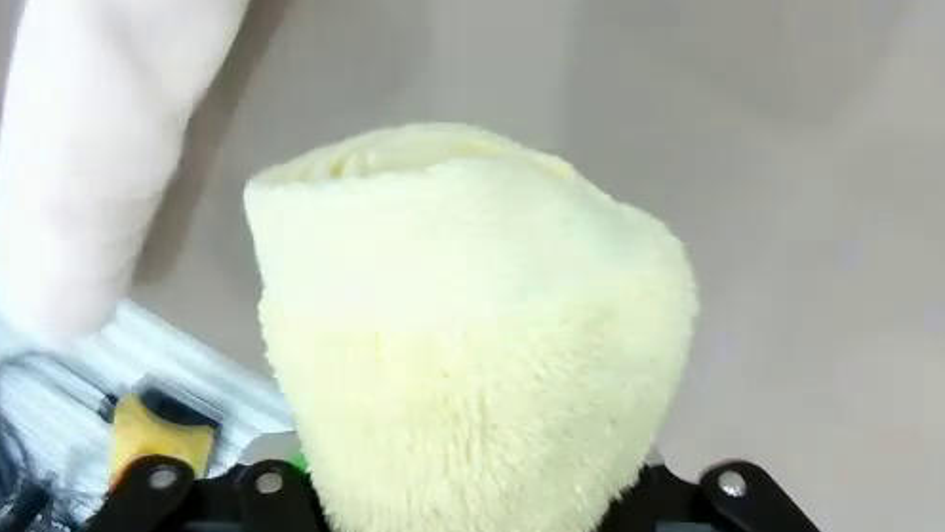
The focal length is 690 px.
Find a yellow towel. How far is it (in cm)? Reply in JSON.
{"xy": [467, 344], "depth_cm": 8.6}
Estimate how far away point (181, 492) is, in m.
0.099
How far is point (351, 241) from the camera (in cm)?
9.1
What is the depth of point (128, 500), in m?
0.094
